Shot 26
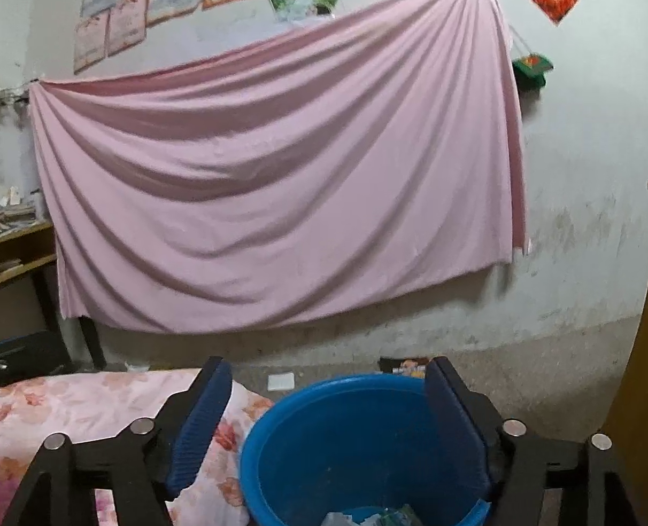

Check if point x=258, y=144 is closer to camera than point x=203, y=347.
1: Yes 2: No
1
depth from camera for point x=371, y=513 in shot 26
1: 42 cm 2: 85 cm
1
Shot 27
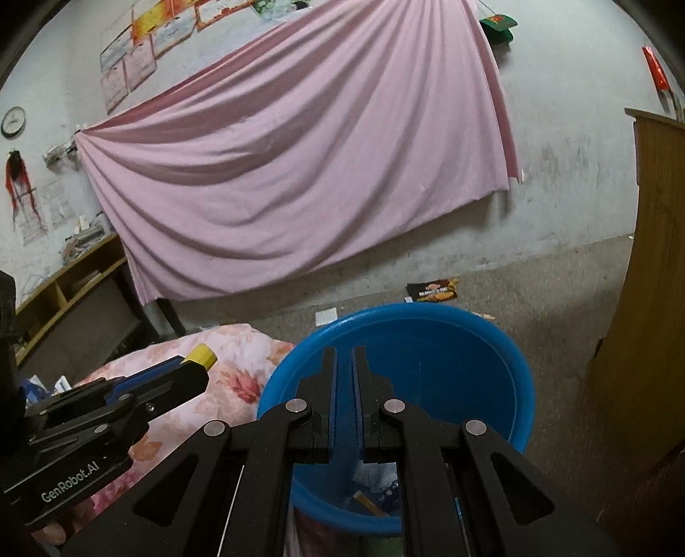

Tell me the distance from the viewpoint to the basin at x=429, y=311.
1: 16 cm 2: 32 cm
2
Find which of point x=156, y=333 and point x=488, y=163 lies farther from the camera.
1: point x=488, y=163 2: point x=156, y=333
2
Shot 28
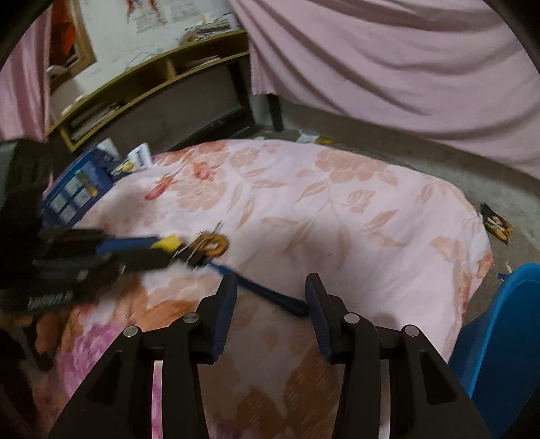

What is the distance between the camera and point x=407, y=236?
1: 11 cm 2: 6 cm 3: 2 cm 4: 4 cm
1
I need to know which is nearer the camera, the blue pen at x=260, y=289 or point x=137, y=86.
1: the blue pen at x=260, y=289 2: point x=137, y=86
1
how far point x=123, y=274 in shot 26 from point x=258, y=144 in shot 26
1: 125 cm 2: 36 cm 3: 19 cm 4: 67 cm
4
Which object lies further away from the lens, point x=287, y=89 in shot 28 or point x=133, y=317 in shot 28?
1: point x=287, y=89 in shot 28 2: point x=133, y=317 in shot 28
1
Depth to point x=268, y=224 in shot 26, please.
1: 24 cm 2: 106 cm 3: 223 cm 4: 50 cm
2
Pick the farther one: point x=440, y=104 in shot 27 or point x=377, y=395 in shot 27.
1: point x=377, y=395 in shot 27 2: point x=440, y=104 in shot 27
2
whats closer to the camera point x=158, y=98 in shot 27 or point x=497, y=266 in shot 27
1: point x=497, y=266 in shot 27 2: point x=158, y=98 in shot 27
2
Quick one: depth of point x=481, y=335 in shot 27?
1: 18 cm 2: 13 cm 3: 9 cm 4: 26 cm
4
